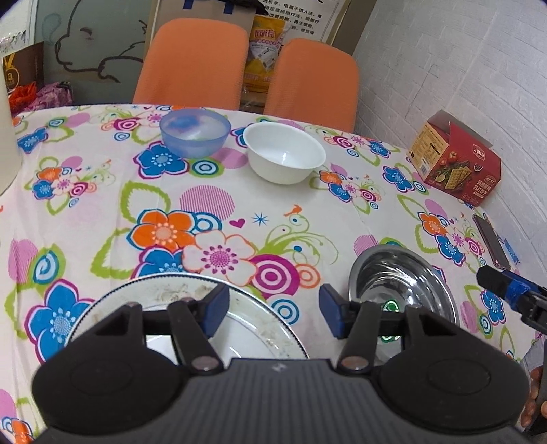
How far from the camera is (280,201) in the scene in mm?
328

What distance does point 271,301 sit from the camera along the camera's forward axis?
0.764 ft

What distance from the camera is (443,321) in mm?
76

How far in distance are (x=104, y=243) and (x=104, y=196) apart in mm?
69

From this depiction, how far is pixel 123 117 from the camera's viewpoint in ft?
1.181

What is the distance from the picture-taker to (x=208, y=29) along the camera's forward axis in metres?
0.641

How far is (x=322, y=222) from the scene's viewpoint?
12.82 inches

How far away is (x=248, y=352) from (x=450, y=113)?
2.949ft

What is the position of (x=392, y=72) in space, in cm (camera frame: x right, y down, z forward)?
(48.8, -68.7, 89.9)

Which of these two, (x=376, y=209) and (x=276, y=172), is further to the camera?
(x=376, y=209)

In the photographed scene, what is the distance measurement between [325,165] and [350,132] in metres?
0.677

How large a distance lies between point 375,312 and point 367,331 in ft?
0.063

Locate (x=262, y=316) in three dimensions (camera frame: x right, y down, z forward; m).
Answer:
(-0.015, 0.066, 0.180)

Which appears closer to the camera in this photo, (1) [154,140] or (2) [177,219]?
(2) [177,219]

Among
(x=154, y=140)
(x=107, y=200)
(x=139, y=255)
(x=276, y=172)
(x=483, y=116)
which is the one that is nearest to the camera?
(x=139, y=255)

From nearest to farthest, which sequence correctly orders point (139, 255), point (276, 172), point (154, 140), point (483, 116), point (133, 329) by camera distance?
point (133, 329)
point (139, 255)
point (276, 172)
point (154, 140)
point (483, 116)

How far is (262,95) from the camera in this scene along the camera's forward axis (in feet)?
3.592

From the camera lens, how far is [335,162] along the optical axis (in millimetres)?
444

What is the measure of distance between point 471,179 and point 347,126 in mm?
602

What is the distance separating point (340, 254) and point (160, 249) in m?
0.200

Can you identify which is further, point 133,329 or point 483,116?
point 483,116

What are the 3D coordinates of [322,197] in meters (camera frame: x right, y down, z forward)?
(0.057, -0.042, 0.361)

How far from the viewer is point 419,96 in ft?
2.547
